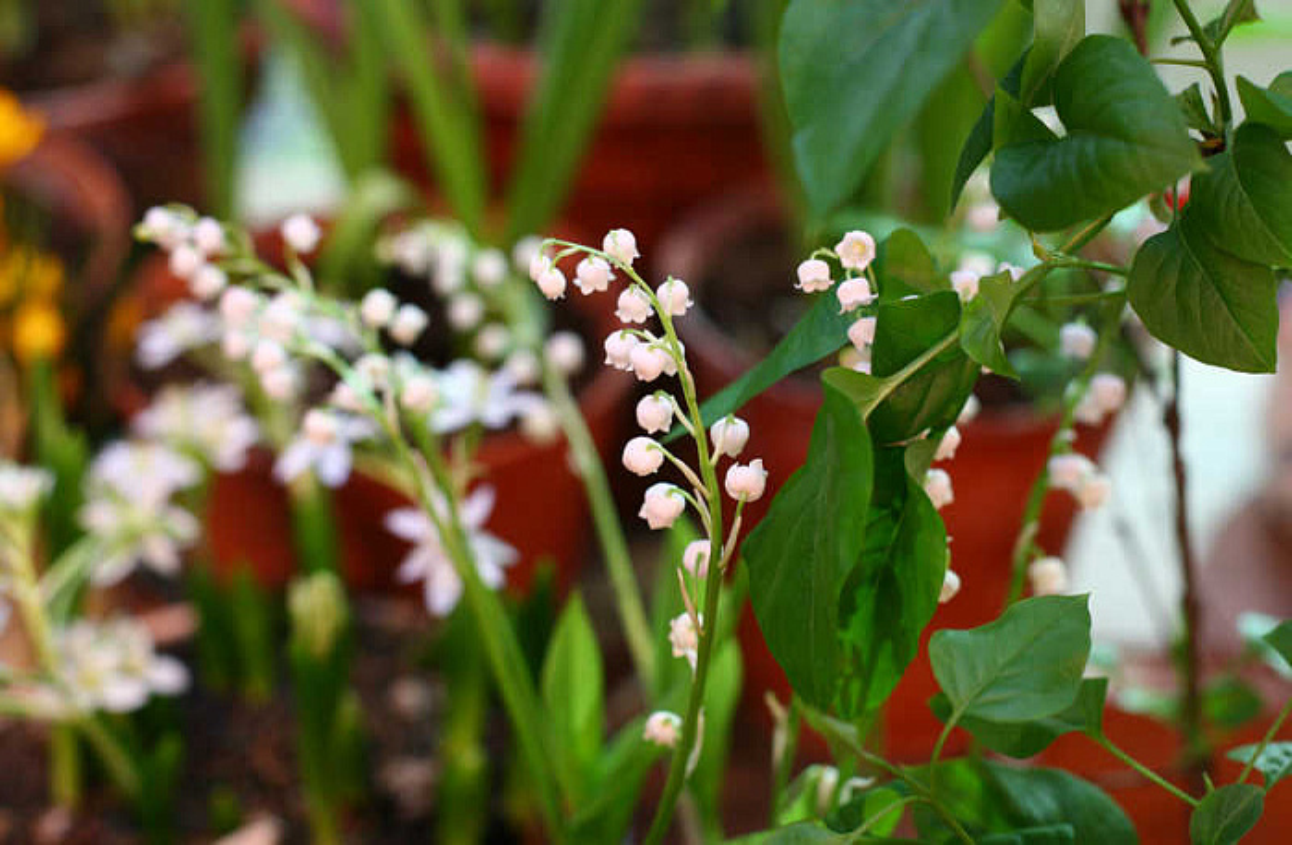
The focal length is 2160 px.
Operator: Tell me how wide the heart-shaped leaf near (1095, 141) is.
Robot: The span of the heart-shaped leaf near (1095, 141) from edge to edge is 4.7 centimetres.
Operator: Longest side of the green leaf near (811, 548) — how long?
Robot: The estimated length of the green leaf near (811, 548) is 7.3 centimetres.
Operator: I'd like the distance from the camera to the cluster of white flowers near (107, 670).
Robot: The depth at the cluster of white flowers near (107, 670) is 84.2 centimetres.
